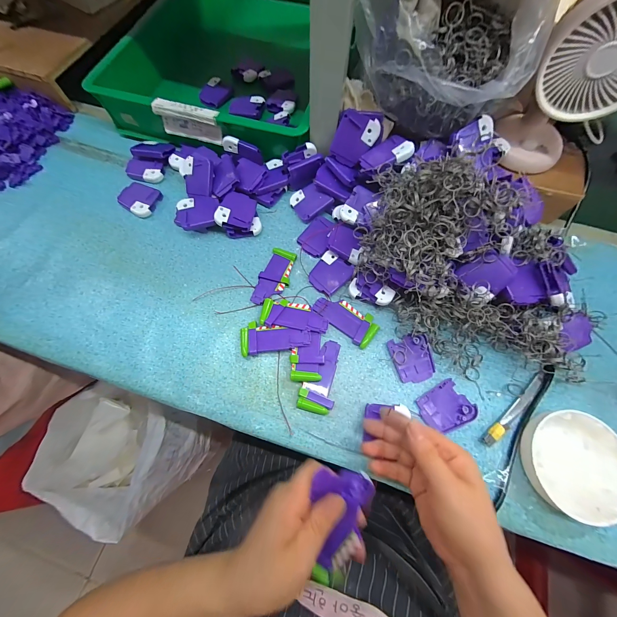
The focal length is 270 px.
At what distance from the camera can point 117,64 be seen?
17.02 inches

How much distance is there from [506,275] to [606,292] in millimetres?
211

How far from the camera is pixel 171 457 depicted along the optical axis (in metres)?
0.626

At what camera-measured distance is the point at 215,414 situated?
1.057 ft

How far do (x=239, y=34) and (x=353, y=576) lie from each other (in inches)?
38.37

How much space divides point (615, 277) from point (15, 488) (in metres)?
1.181

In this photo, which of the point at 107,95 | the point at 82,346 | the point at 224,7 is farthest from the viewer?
the point at 224,7

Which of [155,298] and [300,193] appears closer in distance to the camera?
[155,298]

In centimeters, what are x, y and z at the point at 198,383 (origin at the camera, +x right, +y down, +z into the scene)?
(-13.9, 9.5, 33.5)

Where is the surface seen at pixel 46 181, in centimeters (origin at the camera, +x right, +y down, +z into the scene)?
(-42.8, -20.8, 43.4)

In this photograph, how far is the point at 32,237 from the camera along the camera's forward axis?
1.294 ft

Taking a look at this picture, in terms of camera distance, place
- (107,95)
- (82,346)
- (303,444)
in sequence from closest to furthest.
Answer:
(303,444)
(82,346)
(107,95)

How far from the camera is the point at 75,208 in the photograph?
1.367ft

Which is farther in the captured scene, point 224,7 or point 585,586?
point 585,586

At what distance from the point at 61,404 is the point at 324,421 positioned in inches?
26.01

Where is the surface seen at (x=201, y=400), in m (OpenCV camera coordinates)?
(-0.133, 0.114, 0.329)

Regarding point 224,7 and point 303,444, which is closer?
point 303,444

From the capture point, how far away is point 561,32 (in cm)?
26.3

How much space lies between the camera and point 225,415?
322 mm

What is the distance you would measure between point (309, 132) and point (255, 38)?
0.459 m

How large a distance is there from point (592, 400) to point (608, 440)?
0.178 feet

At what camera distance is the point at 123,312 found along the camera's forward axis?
0.363 metres

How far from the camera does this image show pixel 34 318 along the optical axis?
0.363 m
